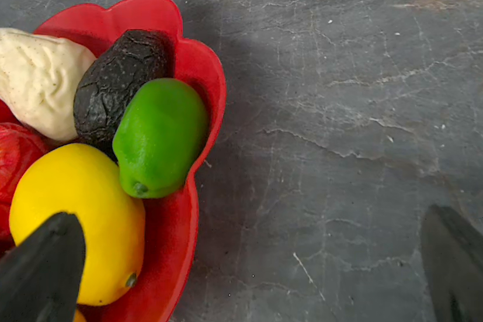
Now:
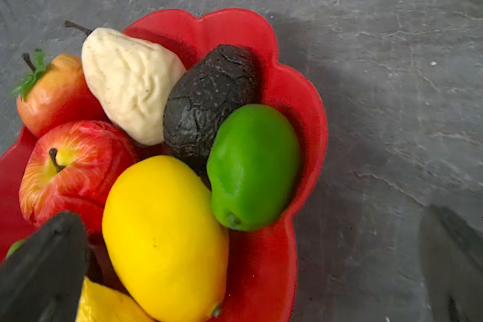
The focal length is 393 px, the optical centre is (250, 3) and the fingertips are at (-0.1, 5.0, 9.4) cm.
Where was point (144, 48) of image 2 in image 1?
[49, 42]
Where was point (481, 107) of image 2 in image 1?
[370, 53]
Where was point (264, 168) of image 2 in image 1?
[167, 133]
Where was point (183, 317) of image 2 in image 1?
[96, 293]
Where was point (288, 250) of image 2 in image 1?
[192, 205]
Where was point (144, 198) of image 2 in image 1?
[50, 185]
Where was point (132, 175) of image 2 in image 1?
[38, 166]
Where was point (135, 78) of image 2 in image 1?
[40, 73]
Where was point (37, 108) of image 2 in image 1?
out of view
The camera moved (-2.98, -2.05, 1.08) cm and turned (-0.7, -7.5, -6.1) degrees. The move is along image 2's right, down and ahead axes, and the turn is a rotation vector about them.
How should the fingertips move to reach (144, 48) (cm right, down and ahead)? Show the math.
In image 1: (49, 42)
Lens distortion: small
Without the rotation = (49, 42) rotated by (0.7, 7.5, 6.1) degrees = (108, 17)
Shift in x = 108 - 144 = -36 px
Pixels from centre = 108 - 250 = -142 px
Depth = (focal length · move right - pixels from centre · move ahead) / shift = (393 · (-2.98) - (-142) · 1.08) / (-36) = (-1171.14 - (-153.36)) / (-36) = -1017.78 / (-36) = 28.3 cm
Right of the camera ≈ -7.7 cm
Down from the camera ≈ 3.0 cm
Offset = (right, down, depth) - fingertips = (-7.7, 3.0, 28.3) - (-0.1, 5.0, 9.4) = (-7.6, -2.0, 18.9) cm
Would closing now pinch that exact spot? no
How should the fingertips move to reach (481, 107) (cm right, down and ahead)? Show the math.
In image 1: (370, 53)
Lens distortion: small
Without the rotation = (370, 53) rotated by (0.7, 7.5, 6.1) degrees = (422, 66)
Shift in x = 422 - 481 = -59 px
Pixels from centre = 422 - 250 = 172 px
Depth = (focal length · move right - pixels from centre · move ahead) / shift = (393 · (-2.98) - 172 · 1.08) / (-59) = (-1171.14 - 185.76) / (-59) = -1356.9 / (-59) = 23.0 cm
Right of the camera ≈ 13.5 cm
Down from the camera ≈ 5.7 cm
Offset = (right, down, depth) - fingertips = (13.5, 5.7, 23.0) - (-0.1, 5.0, 9.4) = (13.6, 0.7, 13.6) cm
Would closing now pinch that exact spot? no
